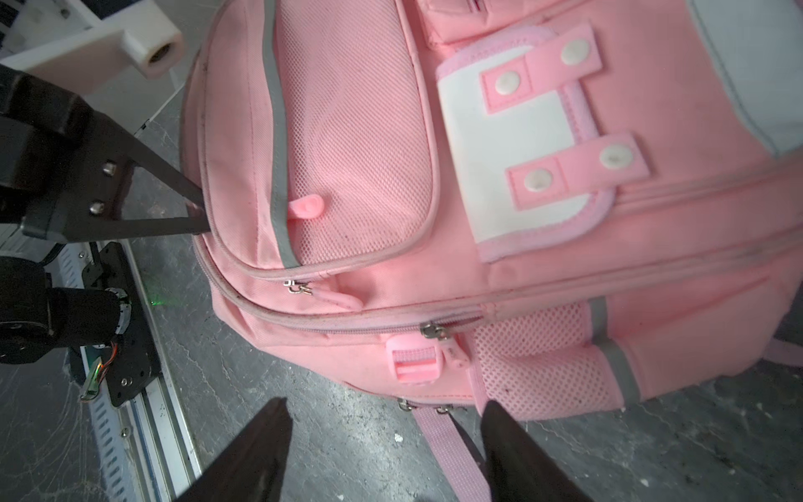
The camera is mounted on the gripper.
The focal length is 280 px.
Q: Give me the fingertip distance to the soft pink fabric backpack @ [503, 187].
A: 11.2 cm
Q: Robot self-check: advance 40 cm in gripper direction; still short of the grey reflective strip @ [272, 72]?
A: no
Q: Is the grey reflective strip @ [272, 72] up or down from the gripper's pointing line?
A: up
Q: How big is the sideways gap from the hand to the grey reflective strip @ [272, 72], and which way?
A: 7.7 cm left
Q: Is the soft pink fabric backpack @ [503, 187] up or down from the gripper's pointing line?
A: up
